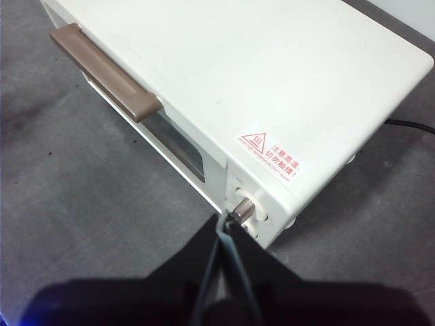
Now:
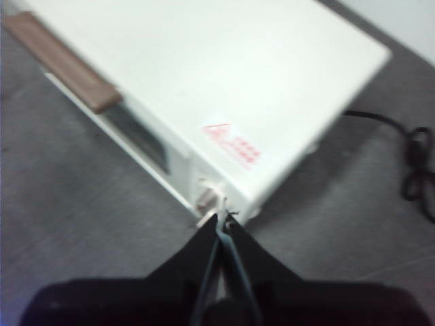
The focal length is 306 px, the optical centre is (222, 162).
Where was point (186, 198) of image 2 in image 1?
[219, 205]
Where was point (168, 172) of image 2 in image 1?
[202, 179]
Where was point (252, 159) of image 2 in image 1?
[290, 170]
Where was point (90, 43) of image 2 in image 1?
[133, 53]
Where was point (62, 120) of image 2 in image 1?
[103, 126]
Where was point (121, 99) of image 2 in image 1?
[160, 107]
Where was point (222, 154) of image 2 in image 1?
[259, 164]
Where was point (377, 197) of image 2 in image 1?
[422, 211]
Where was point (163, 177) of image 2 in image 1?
[197, 184]
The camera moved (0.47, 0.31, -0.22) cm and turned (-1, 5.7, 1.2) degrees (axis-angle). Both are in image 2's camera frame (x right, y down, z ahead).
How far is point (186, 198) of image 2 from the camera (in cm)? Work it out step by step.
Match in image 1: (219, 205)
Lens distortion: small
Without the rotation = (219, 205) rotated by (1, -5.7, -1.2) degrees = (189, 200)
Parallax in x = 189 − 186 = 3 px, too small to triangulate
Depth ≈ 36.0 cm
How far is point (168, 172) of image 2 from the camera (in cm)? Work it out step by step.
Match in image 1: (202, 179)
Lens distortion: small
Without the rotation = (202, 179) rotated by (1, -5.7, -1.2) degrees = (171, 175)
Parallax in x = 171 − 168 = 3 px, too small to triangulate
Depth ≈ 33.7 cm
